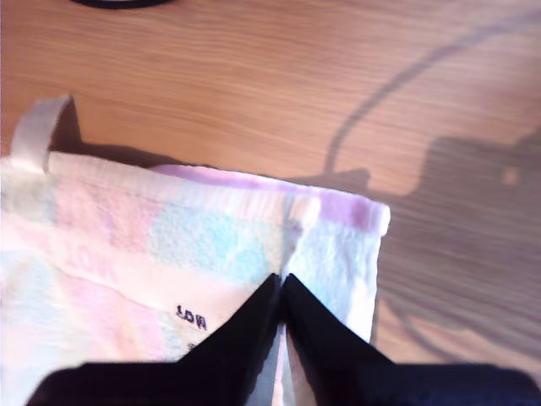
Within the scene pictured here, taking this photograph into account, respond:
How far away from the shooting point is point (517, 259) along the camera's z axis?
0.129 metres

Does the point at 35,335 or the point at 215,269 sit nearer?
the point at 215,269

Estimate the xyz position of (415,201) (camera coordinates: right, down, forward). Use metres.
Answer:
(0.052, -0.001, 0.142)

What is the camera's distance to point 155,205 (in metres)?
0.181

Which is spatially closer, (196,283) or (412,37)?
(412,37)

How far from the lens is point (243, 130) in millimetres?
174

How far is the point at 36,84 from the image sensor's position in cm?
24.1

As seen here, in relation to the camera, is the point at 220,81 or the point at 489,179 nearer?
the point at 489,179

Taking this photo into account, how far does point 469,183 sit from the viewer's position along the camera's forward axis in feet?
0.437

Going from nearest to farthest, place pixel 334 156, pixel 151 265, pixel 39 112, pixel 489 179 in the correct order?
pixel 489 179 → pixel 334 156 → pixel 151 265 → pixel 39 112

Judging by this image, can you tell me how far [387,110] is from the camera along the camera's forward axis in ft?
0.470

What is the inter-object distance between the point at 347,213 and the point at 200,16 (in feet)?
0.375

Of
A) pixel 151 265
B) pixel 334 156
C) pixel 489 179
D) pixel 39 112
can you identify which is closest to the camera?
pixel 489 179

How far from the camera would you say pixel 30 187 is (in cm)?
22.1

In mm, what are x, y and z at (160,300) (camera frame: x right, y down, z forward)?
(-57, 47, 188)

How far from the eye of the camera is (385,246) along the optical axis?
149 millimetres

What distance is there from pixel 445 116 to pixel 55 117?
0.209m

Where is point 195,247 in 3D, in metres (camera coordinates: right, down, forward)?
(-0.036, 0.019, 0.172)

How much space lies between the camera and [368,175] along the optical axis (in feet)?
0.490

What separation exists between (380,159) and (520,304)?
68 mm

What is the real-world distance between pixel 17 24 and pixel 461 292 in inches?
11.70

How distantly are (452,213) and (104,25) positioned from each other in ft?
0.652

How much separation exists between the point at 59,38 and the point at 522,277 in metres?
0.262
